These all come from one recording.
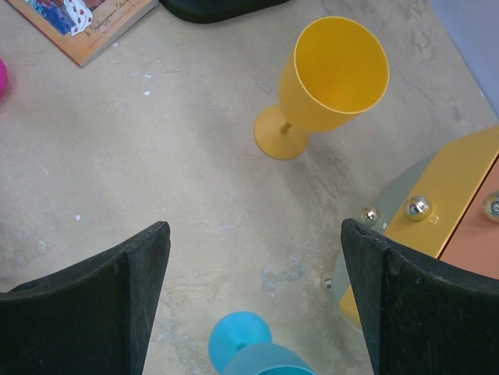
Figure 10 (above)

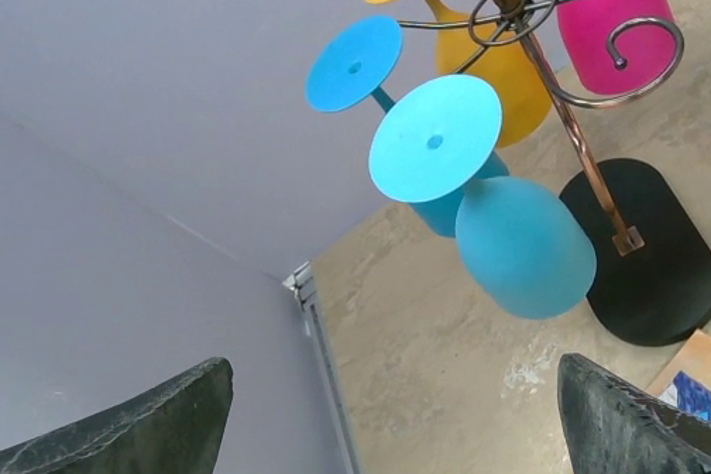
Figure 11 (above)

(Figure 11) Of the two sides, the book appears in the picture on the right.
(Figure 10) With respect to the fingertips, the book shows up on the left side of the frame.
